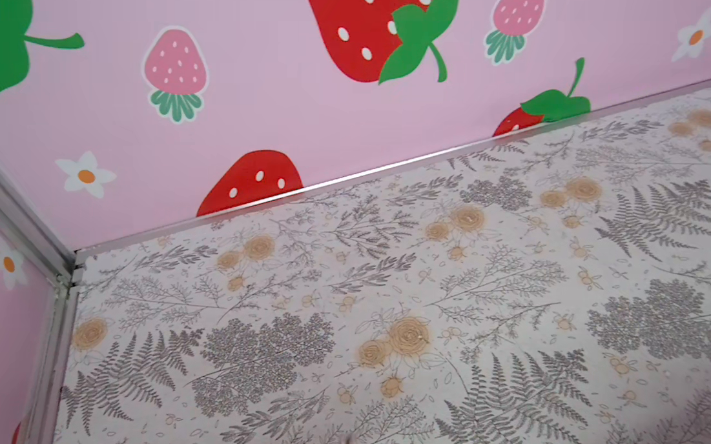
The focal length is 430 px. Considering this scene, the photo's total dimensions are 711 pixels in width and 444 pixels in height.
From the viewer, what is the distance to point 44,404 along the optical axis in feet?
1.461

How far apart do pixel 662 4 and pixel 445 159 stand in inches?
12.71

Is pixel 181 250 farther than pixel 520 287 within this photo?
Yes

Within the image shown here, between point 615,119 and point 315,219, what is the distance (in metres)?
0.440

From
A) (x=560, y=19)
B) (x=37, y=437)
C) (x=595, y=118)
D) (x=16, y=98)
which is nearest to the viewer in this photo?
(x=37, y=437)

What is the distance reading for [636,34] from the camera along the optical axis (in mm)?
625

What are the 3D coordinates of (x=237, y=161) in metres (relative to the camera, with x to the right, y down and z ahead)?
(-0.158, -0.072, 0.584)

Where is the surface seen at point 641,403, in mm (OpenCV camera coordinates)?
(251, 150, 371)

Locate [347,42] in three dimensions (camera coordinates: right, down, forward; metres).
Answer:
(-0.012, -0.190, 0.532)

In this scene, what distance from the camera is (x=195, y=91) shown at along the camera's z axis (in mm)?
518

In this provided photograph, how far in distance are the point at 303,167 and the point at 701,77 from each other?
24.10 inches

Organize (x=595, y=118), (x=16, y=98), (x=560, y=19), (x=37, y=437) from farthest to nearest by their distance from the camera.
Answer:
(x=595, y=118), (x=560, y=19), (x=16, y=98), (x=37, y=437)

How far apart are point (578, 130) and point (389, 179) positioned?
0.271 meters

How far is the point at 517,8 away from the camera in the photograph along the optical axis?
0.562 metres

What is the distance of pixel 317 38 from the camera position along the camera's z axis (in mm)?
521

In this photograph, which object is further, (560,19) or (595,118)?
(595,118)

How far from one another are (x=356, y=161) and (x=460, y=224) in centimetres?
18.2

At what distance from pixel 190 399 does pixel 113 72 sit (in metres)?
0.335

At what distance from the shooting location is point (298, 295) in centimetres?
48.7

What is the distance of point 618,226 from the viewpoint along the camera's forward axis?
0.508 m

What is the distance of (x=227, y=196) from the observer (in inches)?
24.20

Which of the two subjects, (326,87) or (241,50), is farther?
(326,87)

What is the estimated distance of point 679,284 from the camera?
448mm
